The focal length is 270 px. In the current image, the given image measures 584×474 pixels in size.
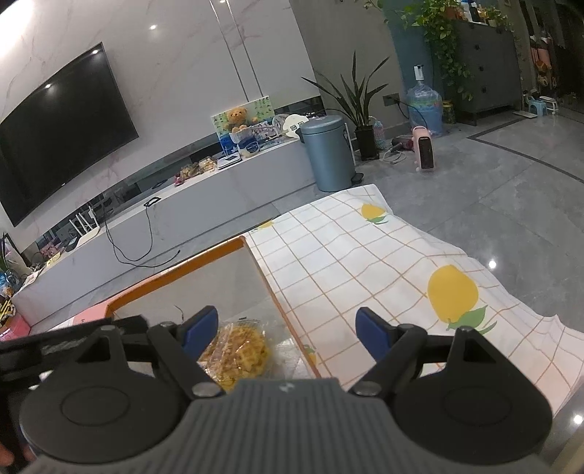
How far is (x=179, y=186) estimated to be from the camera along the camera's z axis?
1.463 m

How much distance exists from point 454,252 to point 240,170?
1.260 meters

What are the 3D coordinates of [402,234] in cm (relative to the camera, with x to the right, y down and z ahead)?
(18.2, -1.6, 40.8)

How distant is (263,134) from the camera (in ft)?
4.977

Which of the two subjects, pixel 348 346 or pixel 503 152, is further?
pixel 503 152

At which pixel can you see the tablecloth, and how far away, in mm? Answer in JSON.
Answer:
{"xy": [365, 263], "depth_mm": 386}

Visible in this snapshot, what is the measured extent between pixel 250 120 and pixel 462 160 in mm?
1313

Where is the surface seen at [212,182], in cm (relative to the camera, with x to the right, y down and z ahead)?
(-41.0, -33.5, 141.9)

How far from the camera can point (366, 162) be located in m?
1.635

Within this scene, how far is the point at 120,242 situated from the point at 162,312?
134.6 cm

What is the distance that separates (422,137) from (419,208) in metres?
0.432

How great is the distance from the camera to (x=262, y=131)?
1.514 meters

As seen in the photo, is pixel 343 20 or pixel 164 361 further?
pixel 343 20

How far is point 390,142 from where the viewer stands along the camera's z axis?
5.969 ft

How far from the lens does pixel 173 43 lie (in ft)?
3.838

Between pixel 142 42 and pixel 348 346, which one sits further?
pixel 142 42

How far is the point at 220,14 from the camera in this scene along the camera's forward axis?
3.817 feet

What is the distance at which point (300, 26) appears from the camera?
1348 mm
